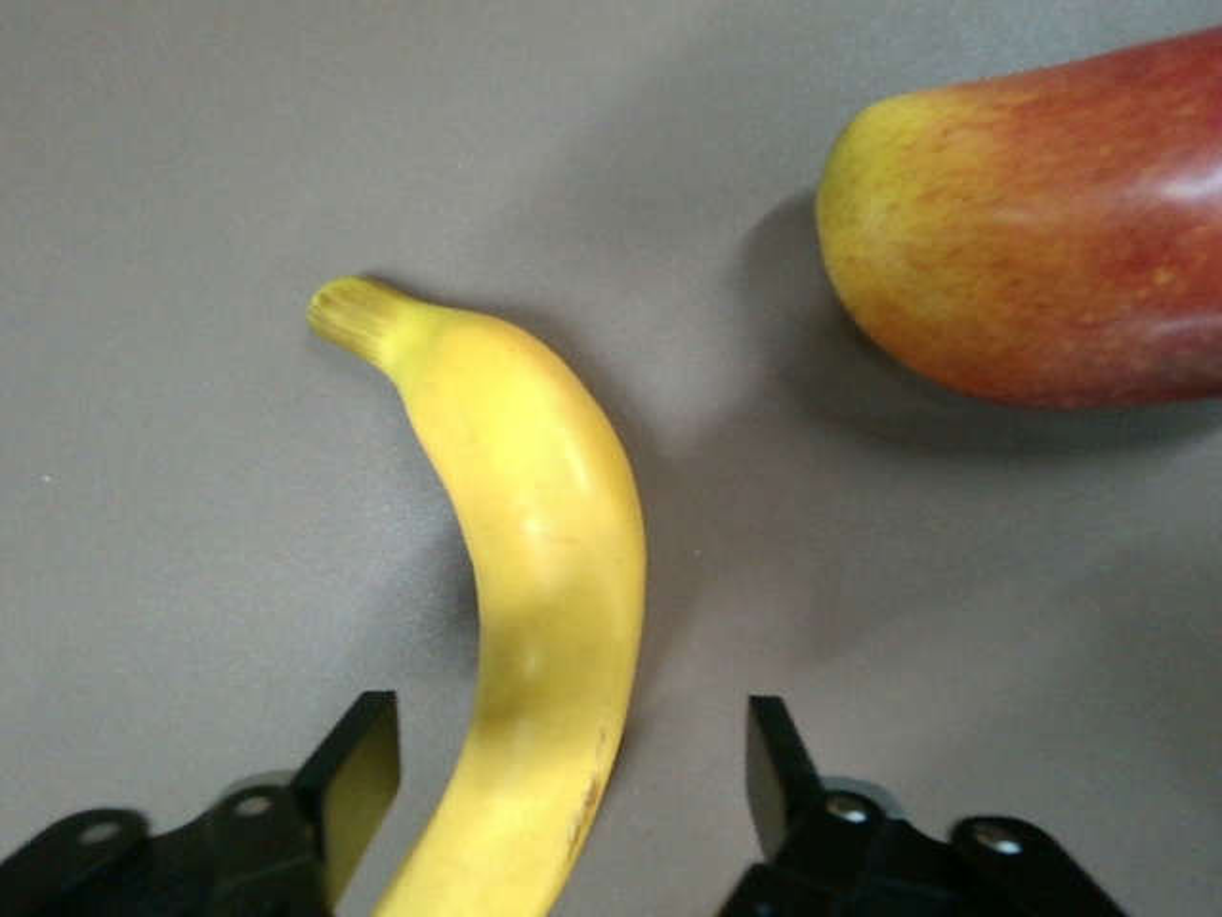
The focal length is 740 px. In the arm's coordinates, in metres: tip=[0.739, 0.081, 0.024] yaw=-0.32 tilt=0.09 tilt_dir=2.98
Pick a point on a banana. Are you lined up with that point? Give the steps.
Banana: at (545, 574)
Where the gripper would land: (570, 746)
Error right in the picture ≈ -0.003 m
Error up in the picture ≈ 0.041 m
Picture right, in the arm's axes = (cos(yaw), sin(yaw)) = (cos(-0.32), sin(-0.32)) = (0.949, -0.315)
Picture up, in the arm's axes = (-sin(yaw), cos(yaw)) = (0.315, 0.949)
Move = error right · picture right + error up · picture up = -0.003 · (0.949, -0.315) + 0.041 · (0.315, 0.949) = (0.010, 0.040) m
New position = tip + move = (0.739, 0.081) + (0.010, 0.040) = (0.749, 0.121) m
Distance to move = √(0.010² + 0.040²) = 0.041 m
Lined up (within 0.02 m)? 0.041 ≥ 0.02, so no
